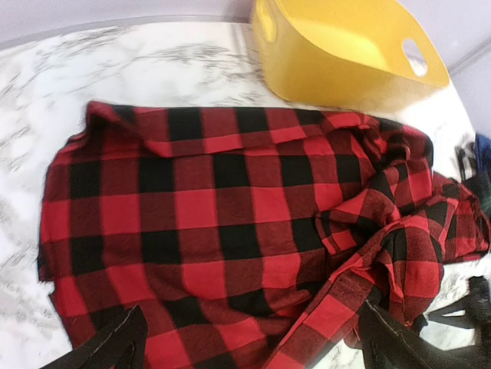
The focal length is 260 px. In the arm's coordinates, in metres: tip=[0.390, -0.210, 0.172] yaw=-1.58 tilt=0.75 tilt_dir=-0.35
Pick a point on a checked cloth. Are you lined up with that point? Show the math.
Checked cloth: at (223, 223)
Where the gripper would land if lowered vertically: (206, 285)
Error right in the image ≈ 0.018 m
Error up in the image ≈ 0.063 m
Image right, in the arm's axes = (cos(yaw), sin(yaw)) = (cos(-1.58), sin(-1.58)) = (-0.009, -1.000)
Image up, in the arm's axes = (-sin(yaw), cos(yaw)) = (1.000, -0.009)
Move = error right · image right + error up · image up = 0.018 · (-0.009, -1.000) + 0.063 · (1.000, -0.009) = (0.063, -0.019) m
New position = tip + move = (0.390, -0.210) + (0.063, -0.019) = (0.453, -0.229) m
Distance to move = √(0.063² + (-0.019)²) = 0.066 m
Lined up (within 0.02 m)? 0.066 ≥ 0.02, so no
